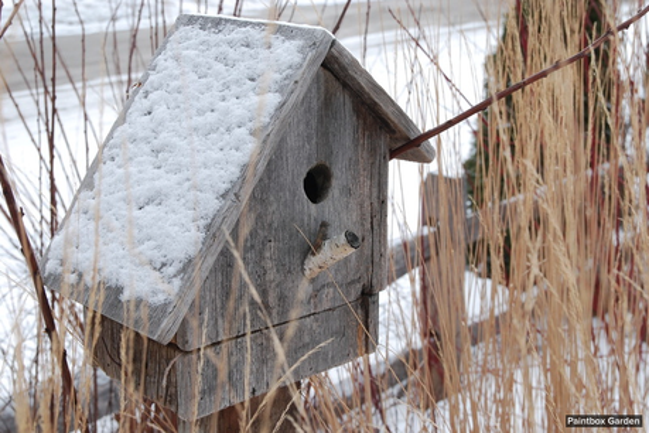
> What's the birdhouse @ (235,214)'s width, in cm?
21.3
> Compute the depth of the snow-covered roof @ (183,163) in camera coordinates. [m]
0.767
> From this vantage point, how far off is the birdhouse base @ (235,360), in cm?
78.0
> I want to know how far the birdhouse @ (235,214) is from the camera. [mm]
733
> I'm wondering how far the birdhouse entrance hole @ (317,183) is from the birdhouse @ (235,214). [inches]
4.5
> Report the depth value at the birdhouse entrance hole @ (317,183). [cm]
83.3
